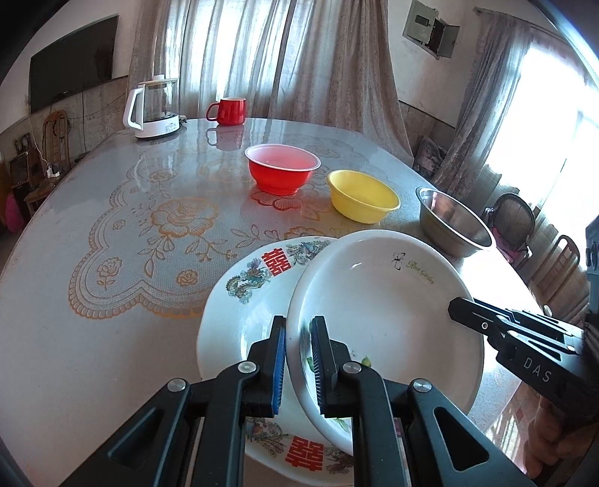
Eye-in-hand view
(1) How much distance separates the camera from the white Rose Garden dish @ (374, 299) (cm)?
Solution: About 15.3 cm from the camera.
(2) i need the depth for the dragon-printed plate @ (240, 299)
(in cm)
Solution: The depth is 15.7 cm.
(3) which is nearer, the spot at pixel (310, 90) or the spot at pixel (203, 227)
Solution: The spot at pixel (203, 227) is closer.
(4) What is the depth value of the spot at pixel (218, 201) (cm)?
Solution: About 29.7 cm from the camera.
(5) Could you estimate how far the spot at pixel (297, 355) is from the camera (cm)?
Solution: 10.1 cm, roughly.
